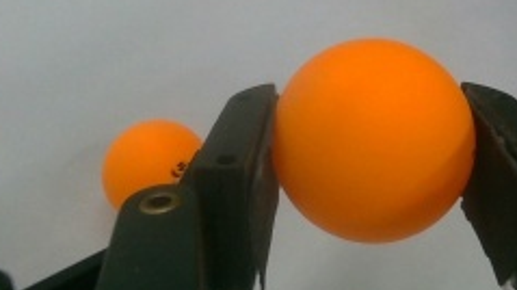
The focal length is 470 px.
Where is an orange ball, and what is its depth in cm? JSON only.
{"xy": [375, 126], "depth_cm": 6.9}
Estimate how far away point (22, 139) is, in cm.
19.7
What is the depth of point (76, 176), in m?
0.19
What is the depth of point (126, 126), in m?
0.21
